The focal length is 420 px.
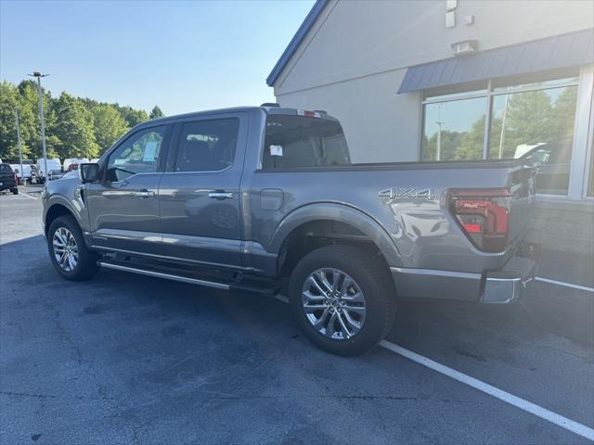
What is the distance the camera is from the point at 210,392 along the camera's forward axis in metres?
2.90

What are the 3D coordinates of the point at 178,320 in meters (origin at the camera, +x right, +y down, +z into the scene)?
(-1.19, 0.98, 4.19)

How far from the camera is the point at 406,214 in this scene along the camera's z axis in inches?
117

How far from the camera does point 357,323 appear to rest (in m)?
3.33

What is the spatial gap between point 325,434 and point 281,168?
85.9 inches

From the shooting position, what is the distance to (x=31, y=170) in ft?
116

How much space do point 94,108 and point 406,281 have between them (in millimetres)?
87511

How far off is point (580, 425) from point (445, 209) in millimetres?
1526

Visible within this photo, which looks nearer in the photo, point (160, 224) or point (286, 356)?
point (286, 356)

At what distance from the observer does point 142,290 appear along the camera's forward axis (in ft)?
16.9

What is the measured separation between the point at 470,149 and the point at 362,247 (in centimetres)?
590

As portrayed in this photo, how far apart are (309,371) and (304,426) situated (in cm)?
67

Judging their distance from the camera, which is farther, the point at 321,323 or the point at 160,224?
the point at 160,224

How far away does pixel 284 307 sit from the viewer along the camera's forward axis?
459 centimetres

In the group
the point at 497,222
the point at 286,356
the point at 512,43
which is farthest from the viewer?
the point at 512,43

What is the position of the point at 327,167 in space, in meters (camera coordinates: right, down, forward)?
(0.24, -0.45, 3.38)

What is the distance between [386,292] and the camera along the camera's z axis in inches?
126

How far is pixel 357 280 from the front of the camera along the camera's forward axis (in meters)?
3.24

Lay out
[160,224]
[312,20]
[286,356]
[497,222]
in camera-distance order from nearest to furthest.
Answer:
[497,222], [286,356], [160,224], [312,20]

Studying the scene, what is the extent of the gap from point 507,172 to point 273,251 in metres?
1.95

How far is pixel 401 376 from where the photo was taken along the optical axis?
311 centimetres

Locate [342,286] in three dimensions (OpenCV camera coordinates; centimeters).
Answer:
(37, 51, 336)

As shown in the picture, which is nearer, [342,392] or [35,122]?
[342,392]
